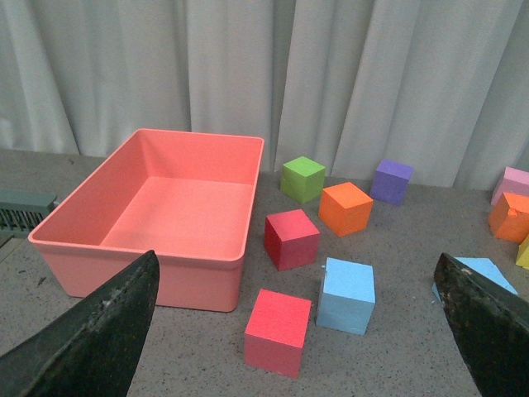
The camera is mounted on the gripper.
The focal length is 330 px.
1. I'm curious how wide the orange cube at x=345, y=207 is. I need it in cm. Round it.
9
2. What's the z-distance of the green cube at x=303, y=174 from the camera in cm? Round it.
62
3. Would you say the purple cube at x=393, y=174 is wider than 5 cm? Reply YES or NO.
YES
